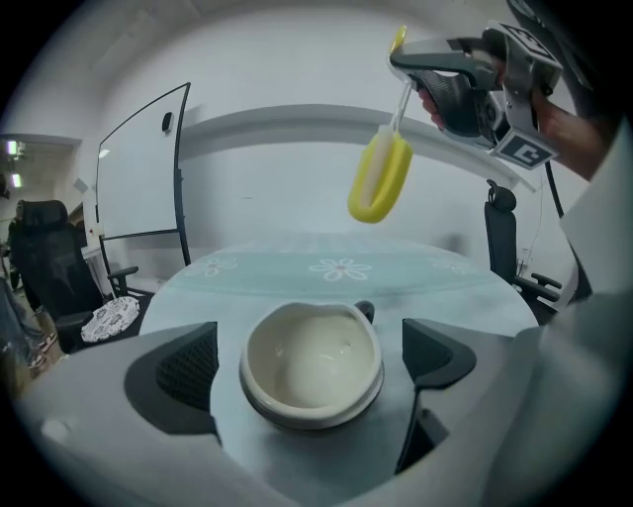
[request] At what distance from the camera does the surface at x=242, y=206 appear?
[reply] 37.7 inches
[request] Along the viewing direction, how far away is the brush?
[reply] 4.6 inches
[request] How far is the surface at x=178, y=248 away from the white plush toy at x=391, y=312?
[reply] Not in view
[request] Is it more than 20 inches from the camera to the surface at x=308, y=275? Reply YES or NO.
[reply] NO
